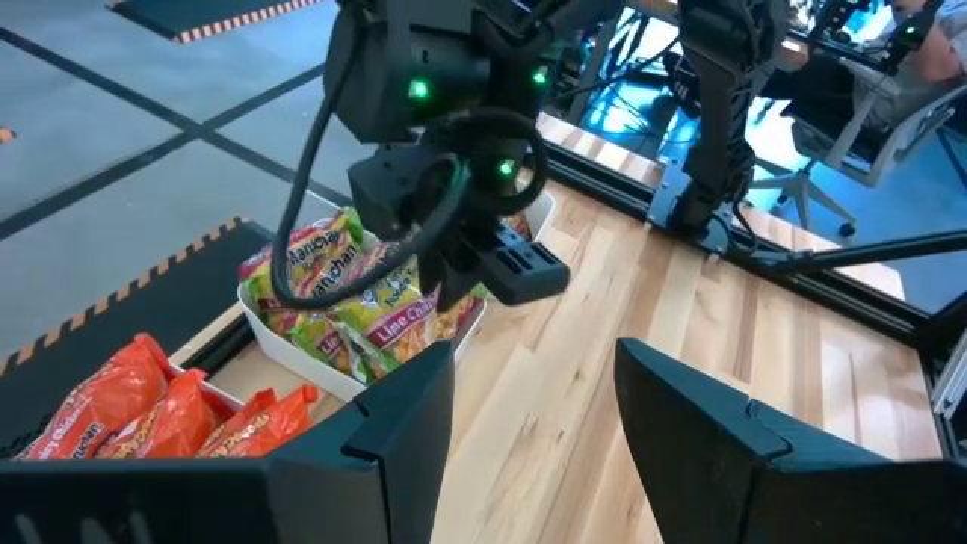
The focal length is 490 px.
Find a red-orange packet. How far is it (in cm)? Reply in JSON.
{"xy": [115, 395], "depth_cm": 32.1}
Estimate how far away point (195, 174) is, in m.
1.78
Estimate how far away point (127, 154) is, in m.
1.77
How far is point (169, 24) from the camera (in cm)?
240.7
